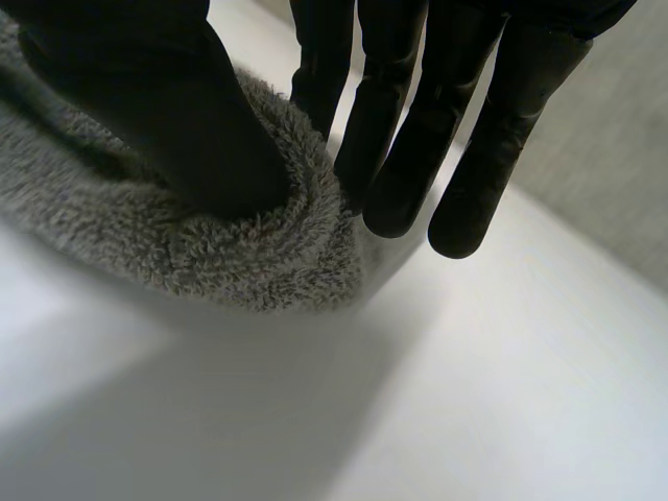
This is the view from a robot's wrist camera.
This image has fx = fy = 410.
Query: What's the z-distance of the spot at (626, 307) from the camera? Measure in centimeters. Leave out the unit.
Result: 46.0
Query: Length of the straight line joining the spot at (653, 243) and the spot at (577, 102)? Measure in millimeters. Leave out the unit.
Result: 210
